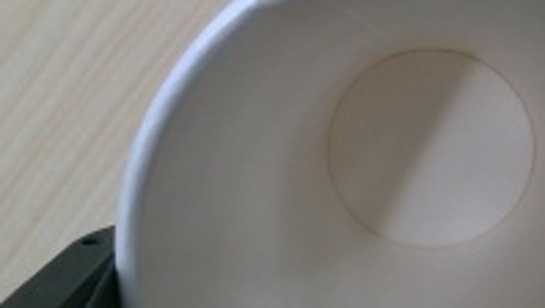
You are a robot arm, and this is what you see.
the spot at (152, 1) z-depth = 24.6 cm
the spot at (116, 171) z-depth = 24.4 cm
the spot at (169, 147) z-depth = 7.8 cm
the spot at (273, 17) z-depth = 7.4 cm
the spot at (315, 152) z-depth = 14.2 cm
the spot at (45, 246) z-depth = 24.8 cm
